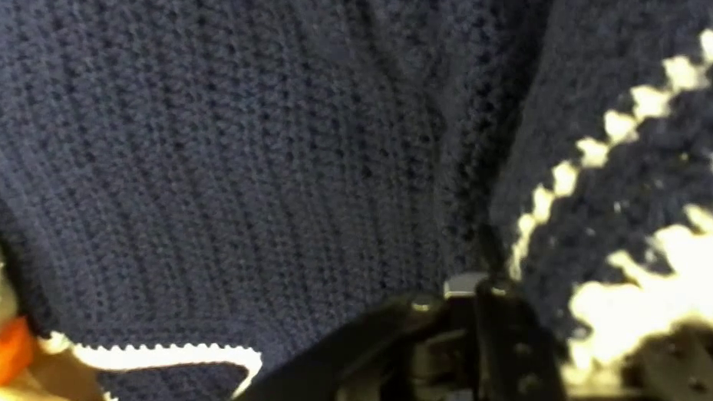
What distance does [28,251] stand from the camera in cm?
35.5

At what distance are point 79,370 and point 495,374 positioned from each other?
1.215 ft

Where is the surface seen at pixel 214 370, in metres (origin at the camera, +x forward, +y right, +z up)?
(0.364, -0.088, -0.107)

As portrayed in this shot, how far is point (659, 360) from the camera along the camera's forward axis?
91 mm

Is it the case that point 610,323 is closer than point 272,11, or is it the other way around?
point 610,323

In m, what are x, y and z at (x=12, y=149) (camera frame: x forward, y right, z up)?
(0.303, -0.173, 0.026)

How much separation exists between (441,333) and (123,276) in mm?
260

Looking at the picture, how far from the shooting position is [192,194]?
301 millimetres

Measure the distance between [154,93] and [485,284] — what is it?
0.648 feet

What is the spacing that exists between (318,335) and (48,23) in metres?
0.202

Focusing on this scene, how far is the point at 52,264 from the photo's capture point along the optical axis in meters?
0.346

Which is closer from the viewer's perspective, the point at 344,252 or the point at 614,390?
the point at 614,390

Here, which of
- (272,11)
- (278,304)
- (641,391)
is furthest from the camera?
(278,304)

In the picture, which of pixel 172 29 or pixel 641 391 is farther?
pixel 172 29

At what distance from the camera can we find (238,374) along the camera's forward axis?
1.175 ft

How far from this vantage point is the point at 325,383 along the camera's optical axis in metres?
0.095

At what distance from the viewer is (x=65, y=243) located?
0.332 metres

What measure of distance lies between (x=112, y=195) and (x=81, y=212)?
2.4 centimetres

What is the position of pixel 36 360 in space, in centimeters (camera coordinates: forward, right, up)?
(38.0, -20.2, -10.2)

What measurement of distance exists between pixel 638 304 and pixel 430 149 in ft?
0.614

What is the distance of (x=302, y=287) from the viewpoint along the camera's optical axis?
0.327m

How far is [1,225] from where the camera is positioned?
0.342 m

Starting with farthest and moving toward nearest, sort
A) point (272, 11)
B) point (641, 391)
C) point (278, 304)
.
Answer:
point (278, 304)
point (272, 11)
point (641, 391)
